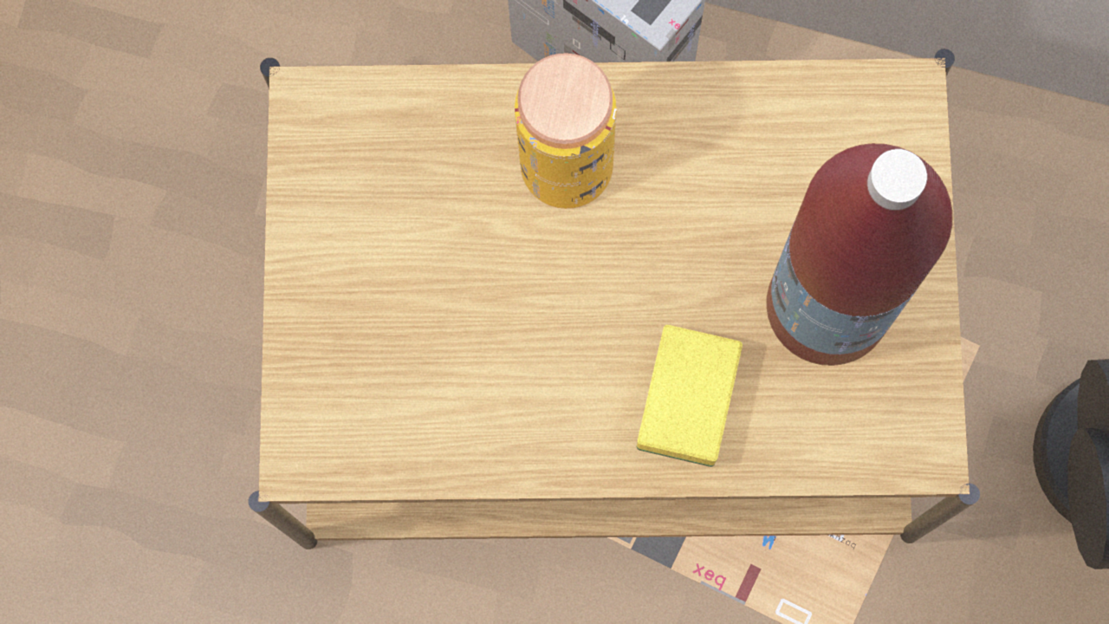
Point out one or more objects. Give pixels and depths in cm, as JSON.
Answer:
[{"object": "jar", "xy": [566, 130], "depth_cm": 123.9}, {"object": "sponge", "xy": [689, 395], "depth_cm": 132.1}]

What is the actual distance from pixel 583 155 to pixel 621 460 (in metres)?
0.222

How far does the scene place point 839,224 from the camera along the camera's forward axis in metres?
1.109

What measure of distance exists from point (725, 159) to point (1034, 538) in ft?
1.443

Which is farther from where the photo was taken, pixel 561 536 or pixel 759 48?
pixel 759 48

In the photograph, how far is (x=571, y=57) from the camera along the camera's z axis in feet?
4.101

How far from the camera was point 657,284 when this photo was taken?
1.370 metres

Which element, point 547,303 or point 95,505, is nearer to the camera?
point 547,303

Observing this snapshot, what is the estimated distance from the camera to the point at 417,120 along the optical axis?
1399 mm

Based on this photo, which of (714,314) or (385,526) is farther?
(385,526)

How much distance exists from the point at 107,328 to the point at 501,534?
376mm

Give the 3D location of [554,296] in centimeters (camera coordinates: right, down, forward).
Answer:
(0.0, -1.1, 136.9)

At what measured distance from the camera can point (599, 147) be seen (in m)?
1.268

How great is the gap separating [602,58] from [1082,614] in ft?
1.940

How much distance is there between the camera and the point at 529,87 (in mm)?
1246

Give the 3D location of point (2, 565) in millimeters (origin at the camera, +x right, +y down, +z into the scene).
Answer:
(-451, 207, 1583)

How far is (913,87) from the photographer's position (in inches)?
55.10

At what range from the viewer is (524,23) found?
5.277 feet
